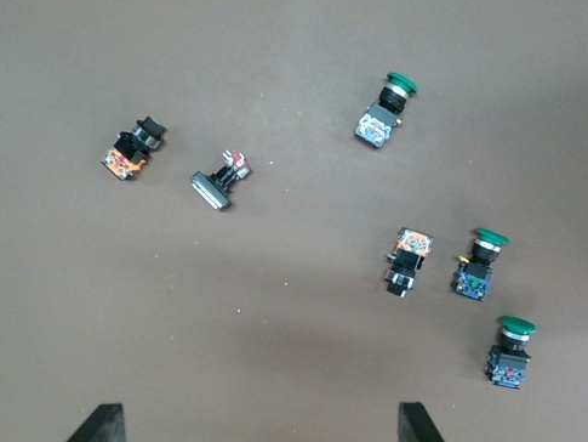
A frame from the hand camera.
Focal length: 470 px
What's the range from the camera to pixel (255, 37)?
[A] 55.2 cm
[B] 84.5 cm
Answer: [A]
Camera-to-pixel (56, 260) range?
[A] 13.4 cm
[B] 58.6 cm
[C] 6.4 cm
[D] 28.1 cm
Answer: [B]
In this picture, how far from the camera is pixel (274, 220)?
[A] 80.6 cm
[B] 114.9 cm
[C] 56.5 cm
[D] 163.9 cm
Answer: [C]
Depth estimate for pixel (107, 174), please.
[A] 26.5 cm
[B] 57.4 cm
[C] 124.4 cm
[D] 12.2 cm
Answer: [B]
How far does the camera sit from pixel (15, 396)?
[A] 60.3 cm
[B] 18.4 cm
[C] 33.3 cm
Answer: [A]
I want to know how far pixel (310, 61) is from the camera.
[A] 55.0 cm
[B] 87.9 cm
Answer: [A]
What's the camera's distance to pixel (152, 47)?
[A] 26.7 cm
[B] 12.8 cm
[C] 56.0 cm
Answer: [C]
